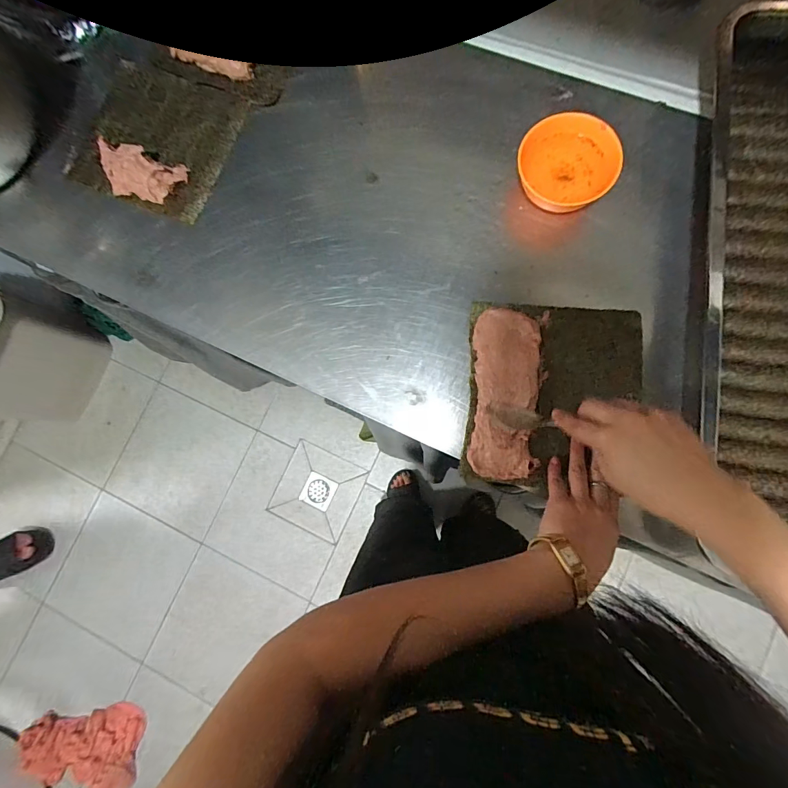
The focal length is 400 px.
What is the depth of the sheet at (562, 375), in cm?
43.0
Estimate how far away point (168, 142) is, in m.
0.495
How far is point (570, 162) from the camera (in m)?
0.424
